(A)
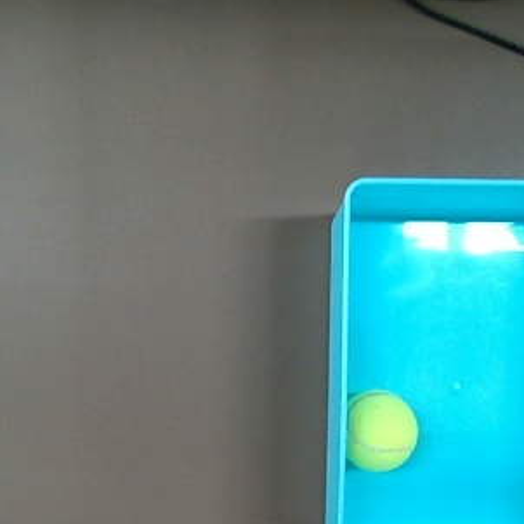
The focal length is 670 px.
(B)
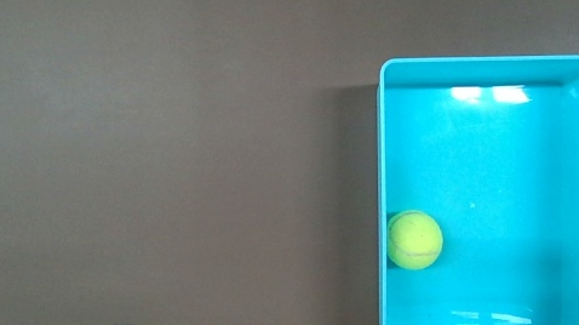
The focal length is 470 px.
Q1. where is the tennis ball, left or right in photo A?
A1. right

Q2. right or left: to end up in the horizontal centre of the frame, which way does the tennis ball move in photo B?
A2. left

